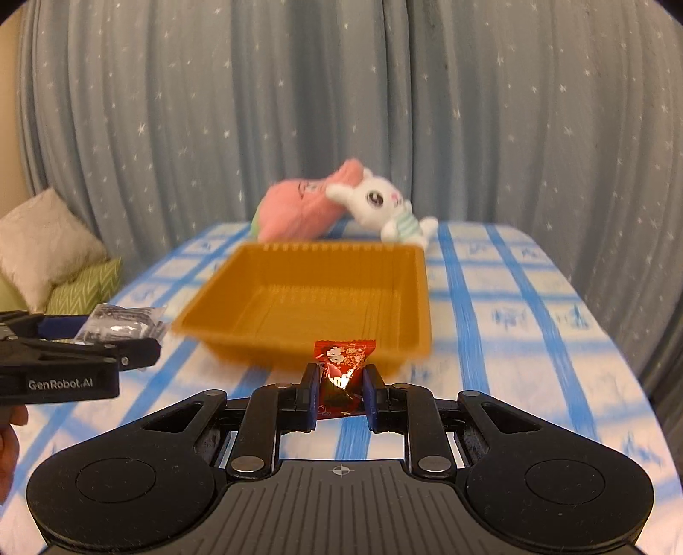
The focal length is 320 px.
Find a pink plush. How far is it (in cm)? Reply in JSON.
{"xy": [295, 208], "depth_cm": 53.7}
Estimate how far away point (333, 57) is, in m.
0.623
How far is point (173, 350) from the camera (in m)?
0.372
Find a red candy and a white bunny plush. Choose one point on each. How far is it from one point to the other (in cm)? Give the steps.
Red candy: pixel (342, 359), depth: about 14.2 cm
White bunny plush: pixel (375, 203), depth: about 48.8 cm
Offset in the image plane: about 18.2 cm
Depth offset = 48.8 - 14.2 = 34.6 cm
Total distance = sqrt(offset in the image plane^2 + depth offset^2) = sqrt(18.2^2 + 34.6^2) = 39.1 cm
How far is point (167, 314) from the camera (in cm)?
44.3
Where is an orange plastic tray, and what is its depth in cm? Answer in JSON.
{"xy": [273, 299], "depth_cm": 45.4}
